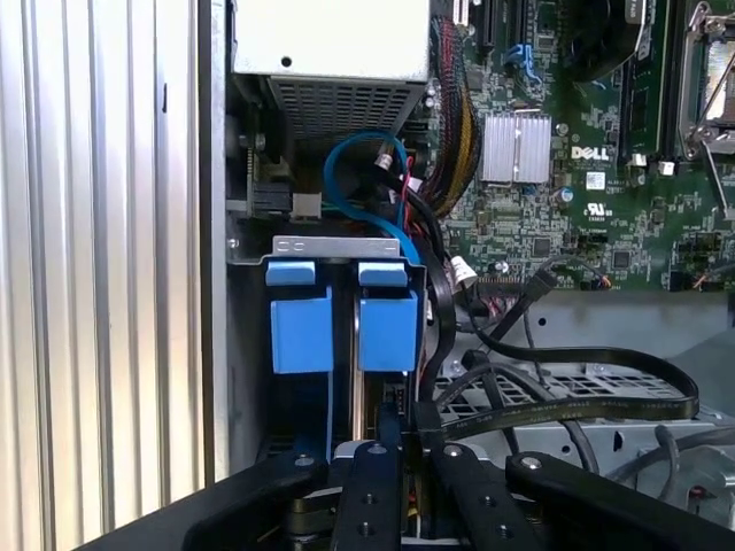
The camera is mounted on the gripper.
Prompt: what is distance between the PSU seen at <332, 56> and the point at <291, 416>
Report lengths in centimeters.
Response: 22 centimeters

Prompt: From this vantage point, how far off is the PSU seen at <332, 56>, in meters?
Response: 0.14 meters

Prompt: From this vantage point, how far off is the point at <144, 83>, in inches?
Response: 12 inches

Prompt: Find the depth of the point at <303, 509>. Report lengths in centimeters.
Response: 10 centimeters

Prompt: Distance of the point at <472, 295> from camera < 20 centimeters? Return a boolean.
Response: false

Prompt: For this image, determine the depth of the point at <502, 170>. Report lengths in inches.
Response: 11 inches

